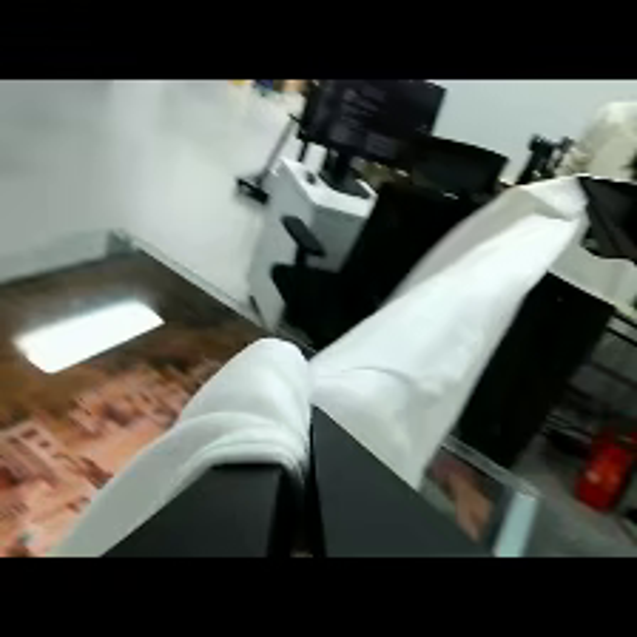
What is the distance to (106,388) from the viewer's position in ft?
3.373

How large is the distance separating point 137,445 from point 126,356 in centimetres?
20.3

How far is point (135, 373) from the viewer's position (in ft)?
3.555

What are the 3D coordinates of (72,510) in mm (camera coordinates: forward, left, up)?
(821, 270, -218)

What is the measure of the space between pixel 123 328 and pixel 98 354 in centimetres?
9.4

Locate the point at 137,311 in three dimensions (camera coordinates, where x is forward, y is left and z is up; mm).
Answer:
(1231, 286, 33)

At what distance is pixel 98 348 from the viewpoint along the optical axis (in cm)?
109.5

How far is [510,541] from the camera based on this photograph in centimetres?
113.1

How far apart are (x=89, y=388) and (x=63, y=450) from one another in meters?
0.140

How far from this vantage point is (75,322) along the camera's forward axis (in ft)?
3.692

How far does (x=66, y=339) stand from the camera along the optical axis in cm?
108.0

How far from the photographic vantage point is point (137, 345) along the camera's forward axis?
1.146 metres

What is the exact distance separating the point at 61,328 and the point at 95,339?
5.6 cm

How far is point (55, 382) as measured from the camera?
0.994m

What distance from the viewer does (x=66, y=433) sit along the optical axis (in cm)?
92.0

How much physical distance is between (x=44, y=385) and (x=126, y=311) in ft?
0.885

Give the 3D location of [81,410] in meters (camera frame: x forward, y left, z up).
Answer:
(0.967, 0.305, -0.115)

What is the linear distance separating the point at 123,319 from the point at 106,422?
0.266 meters
